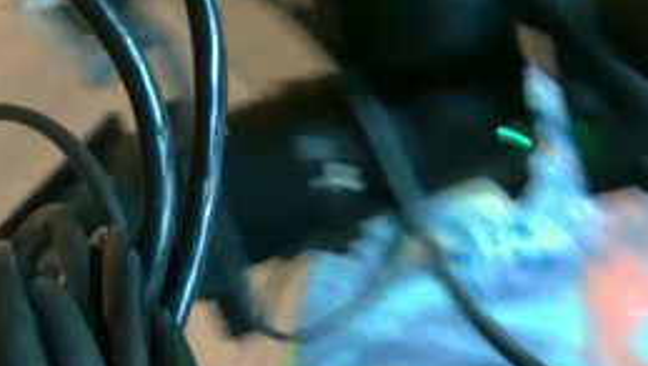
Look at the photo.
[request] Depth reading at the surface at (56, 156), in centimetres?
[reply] roughly 62.7 centimeters
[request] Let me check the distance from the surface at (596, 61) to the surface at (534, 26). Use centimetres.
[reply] roughly 2.0 centimeters
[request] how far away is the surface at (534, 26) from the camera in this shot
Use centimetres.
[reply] roughly 26.1 centimeters
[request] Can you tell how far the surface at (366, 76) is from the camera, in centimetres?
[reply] roughly 26.7 centimeters
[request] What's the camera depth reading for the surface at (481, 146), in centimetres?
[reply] roughly 27.3 centimeters
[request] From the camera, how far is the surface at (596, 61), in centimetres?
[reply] roughly 25.5 centimeters
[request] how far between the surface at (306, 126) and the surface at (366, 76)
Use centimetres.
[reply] roughly 2.4 centimeters
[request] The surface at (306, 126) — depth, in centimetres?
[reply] roughly 26.7 centimeters
